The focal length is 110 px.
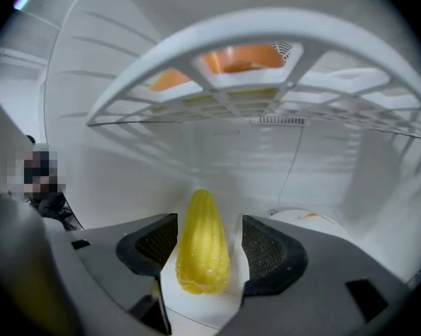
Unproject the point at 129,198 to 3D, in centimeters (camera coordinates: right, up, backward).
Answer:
(-9.5, -3.7, -10.5)

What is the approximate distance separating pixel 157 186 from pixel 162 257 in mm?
102

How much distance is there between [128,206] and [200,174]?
0.488 ft

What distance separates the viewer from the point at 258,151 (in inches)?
6.89

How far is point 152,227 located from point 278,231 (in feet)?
0.270

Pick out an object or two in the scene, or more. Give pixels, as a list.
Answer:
- white plate (305, 219)
- wire shelf (263, 92)
- yellow corn cob (203, 244)

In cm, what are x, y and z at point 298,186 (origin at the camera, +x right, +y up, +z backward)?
(16.0, -3.6, -16.3)

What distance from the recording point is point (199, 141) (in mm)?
210

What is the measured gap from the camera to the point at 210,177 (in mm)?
223

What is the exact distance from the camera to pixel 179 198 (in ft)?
0.650

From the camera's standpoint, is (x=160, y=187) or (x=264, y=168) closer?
(x=160, y=187)

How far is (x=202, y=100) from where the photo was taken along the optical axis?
7.4cm

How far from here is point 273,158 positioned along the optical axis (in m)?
0.168

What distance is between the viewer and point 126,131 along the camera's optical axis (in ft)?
0.314

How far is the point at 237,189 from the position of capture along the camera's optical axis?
0.208 m

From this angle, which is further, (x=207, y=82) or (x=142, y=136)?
(x=142, y=136)

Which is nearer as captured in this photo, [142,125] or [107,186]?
[107,186]

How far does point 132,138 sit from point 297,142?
0.773 ft
